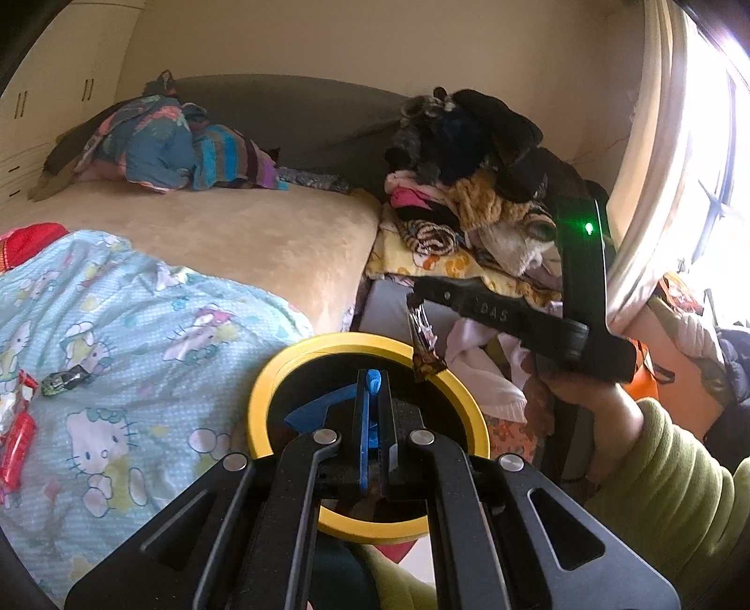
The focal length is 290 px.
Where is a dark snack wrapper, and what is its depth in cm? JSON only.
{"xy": [424, 345], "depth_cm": 25.0}
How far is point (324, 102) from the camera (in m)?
1.292
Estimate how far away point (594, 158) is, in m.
1.016
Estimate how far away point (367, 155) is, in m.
1.373
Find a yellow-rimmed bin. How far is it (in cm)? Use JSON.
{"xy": [263, 404], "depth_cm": 26.6}
